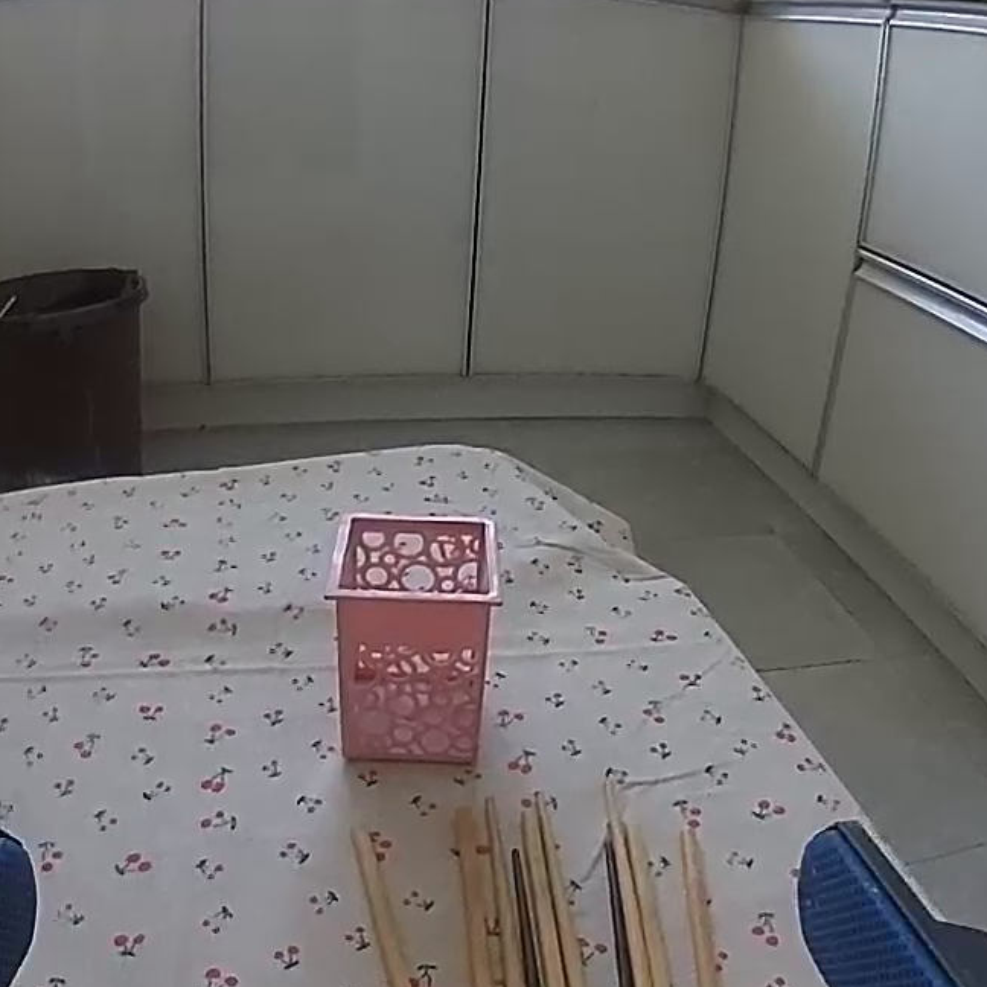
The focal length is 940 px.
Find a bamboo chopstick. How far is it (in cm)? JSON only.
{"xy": [367, 870], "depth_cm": 39.8}
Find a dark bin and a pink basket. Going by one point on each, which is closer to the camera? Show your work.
Dark bin: pixel (55, 354), depth ~ 104.8 cm
Pink basket: pixel (419, 622), depth ~ 41.5 cm
Compare the depths: 41.5 < 104.8
Answer: pink basket
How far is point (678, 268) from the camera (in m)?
1.417
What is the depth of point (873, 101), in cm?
94.6
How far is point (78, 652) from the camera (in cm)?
52.3
